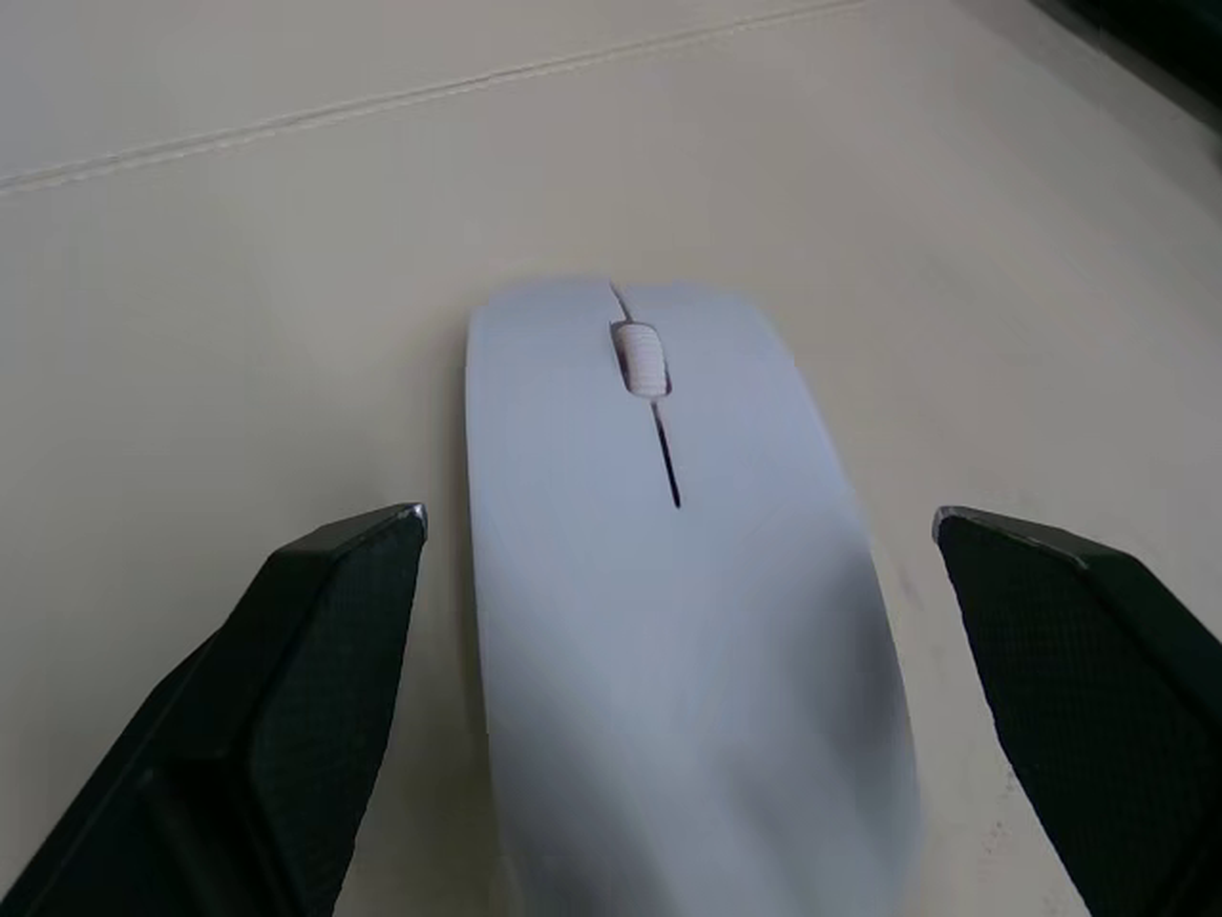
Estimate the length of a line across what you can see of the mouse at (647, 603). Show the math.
Real size ≈ 5.3 cm
Edges: (476, 618), (877, 584)
Size in pixels = sqrt((877 - 476)^2 + (618 - 584)^2) = 402 px
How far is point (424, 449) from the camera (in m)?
0.129
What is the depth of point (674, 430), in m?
0.116
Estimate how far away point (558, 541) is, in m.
0.099
